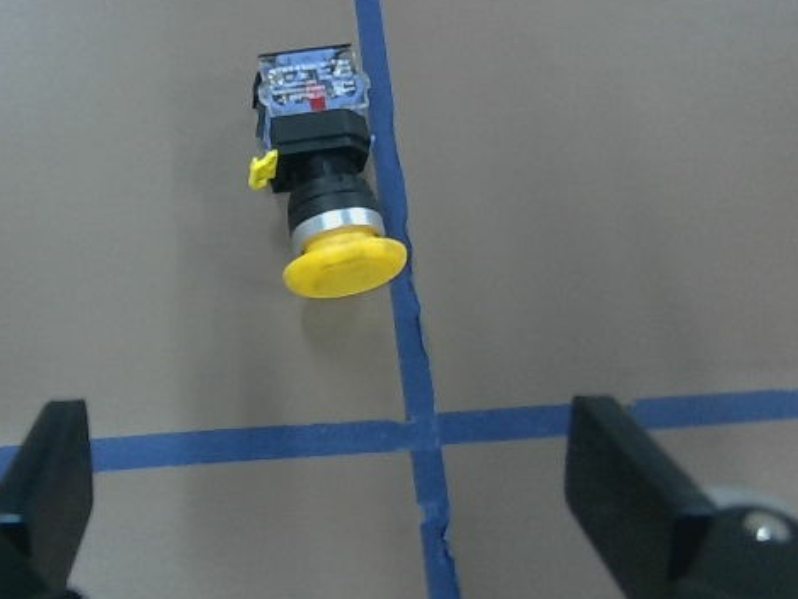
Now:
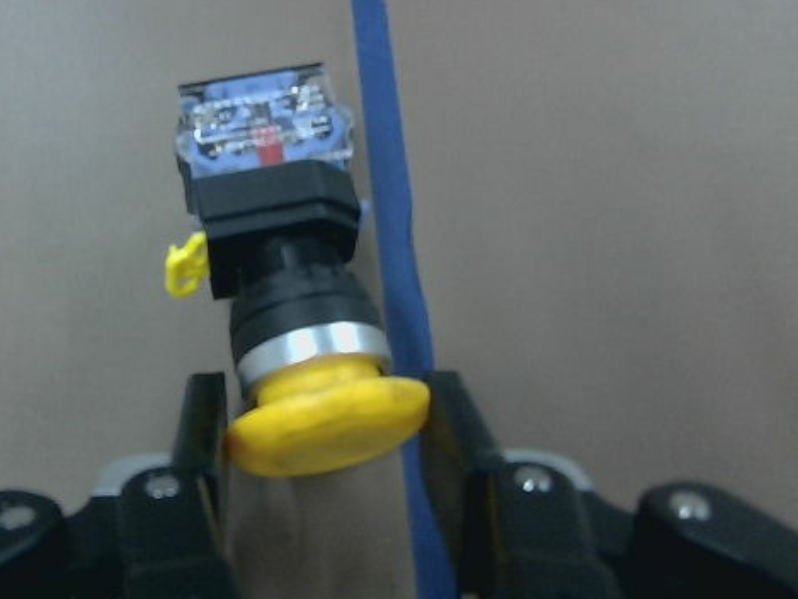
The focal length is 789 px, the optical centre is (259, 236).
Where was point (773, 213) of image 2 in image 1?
[628, 114]
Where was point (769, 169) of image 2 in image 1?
[629, 85]
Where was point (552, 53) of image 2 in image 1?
[489, 1]
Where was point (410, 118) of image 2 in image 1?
[392, 47]
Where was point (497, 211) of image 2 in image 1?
[449, 112]
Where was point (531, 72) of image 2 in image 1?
[475, 15]
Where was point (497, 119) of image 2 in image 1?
[451, 49]
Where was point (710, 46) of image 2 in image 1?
out of view
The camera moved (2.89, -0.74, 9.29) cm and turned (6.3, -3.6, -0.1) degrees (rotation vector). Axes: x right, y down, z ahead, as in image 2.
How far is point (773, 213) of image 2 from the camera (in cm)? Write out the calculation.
In image 1: (628, 114)
Lens distortion: small
Corrected for the turn = (628, 114) rotated by (-6.3, 3.6, 0.1) degrees = (686, 200)
Disparity in x = 686 - 773 = -87 px
Pixels from centre = 686 - 259 = 427 px
Depth = (focal length * move right - pixels from centre * move ahead) / disparity = (789 * 2.89 - 427 * 9.29) / (-87) = (2280.21 - 3966.83) / (-87) = -1686.62 / (-87) = 19.4 cm
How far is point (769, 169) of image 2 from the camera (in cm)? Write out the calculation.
In image 1: (629, 85)
Lens distortion: small
Corrected for the turn = (629, 85) rotated by (-6.3, 3.6, 0.1) degrees = (685, 171)
Disparity in x = 685 - 769 = -84 px
Pixels from centre = 685 - 259 = 426 px
Depth = (focal length * move right - pixels from centre * move ahead) / disparity = (789 * 2.89 - 426 * 9.29) / (-84) = (2280.21 - 3957.54) / (-84) = -1677.33 / (-84) = 20.0 cm
